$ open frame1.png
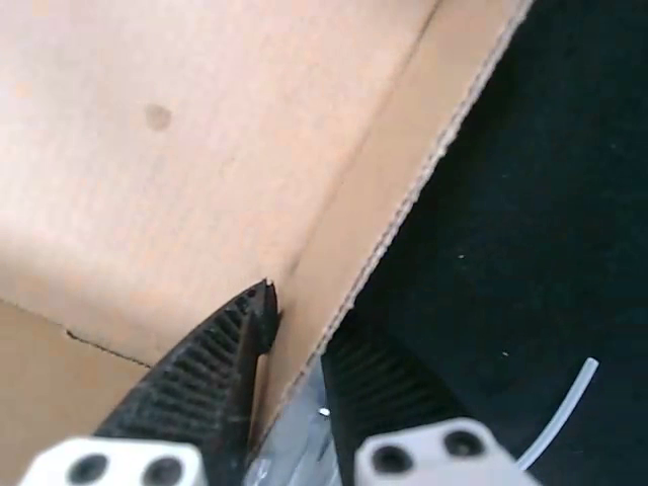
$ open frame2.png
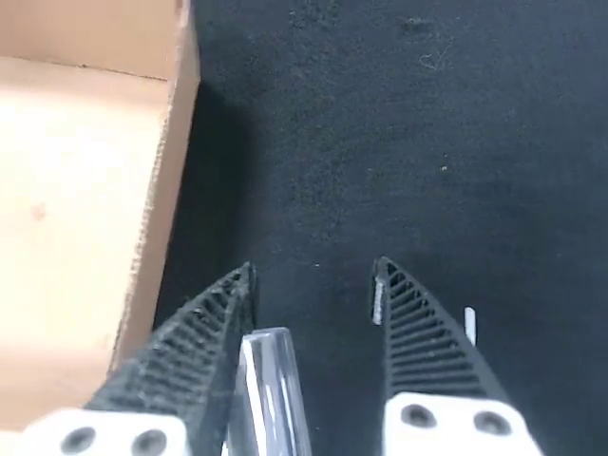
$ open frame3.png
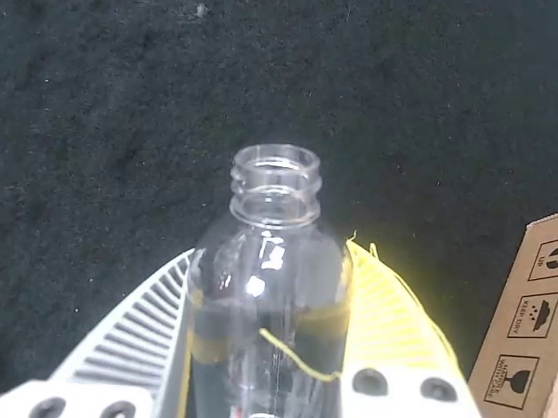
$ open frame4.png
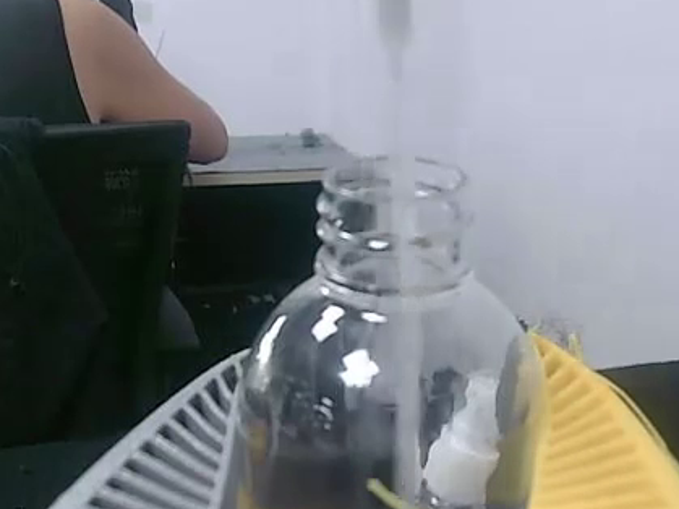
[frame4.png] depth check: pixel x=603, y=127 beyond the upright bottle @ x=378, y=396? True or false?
True.
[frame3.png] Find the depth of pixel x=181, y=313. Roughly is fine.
10cm.
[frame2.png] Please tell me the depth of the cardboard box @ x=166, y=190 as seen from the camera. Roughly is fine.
15cm.
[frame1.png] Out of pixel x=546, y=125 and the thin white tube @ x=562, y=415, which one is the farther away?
The thin white tube @ x=562, y=415.
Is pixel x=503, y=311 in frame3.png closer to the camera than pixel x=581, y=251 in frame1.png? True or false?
False.
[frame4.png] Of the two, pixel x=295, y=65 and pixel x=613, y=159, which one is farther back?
Pixel x=295, y=65.
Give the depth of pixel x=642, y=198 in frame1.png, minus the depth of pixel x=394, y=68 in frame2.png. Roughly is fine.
-8cm.
